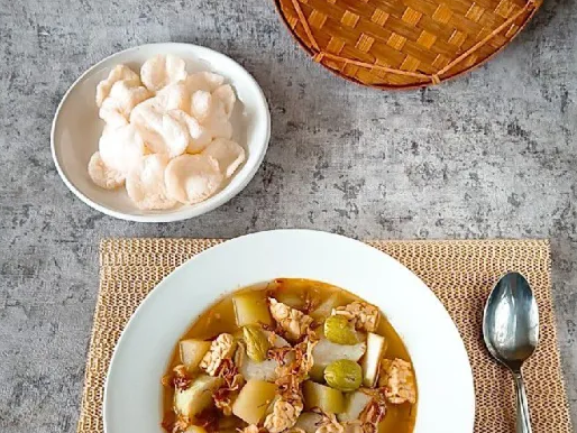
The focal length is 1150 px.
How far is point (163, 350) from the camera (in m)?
0.752
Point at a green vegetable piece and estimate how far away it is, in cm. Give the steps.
Position in the image: (254, 401)
Edges: (240, 418), (267, 381)
Apparent size = √((267 - 240)² + (418 - 381)²) = 46 px
Actual size ≈ 3.0 cm
Distance from the camera = focal length · actual size / apparent size = 1150 · 3.0 / 46 = 75.0 cm
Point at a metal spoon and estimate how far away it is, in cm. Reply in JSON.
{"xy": [512, 352], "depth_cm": 78.5}
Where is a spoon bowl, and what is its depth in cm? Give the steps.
Position in the image: (511, 321)
Edges: (511, 369), (512, 272)
Apparent size = √((512 - 511)² + (369 - 272)²) = 97 px
Actual size ≈ 6.7 cm
Distance from the camera = focal length · actual size / apparent size = 1150 · 6.7 / 97 = 79.4 cm
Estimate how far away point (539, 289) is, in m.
0.820
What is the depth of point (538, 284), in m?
0.822
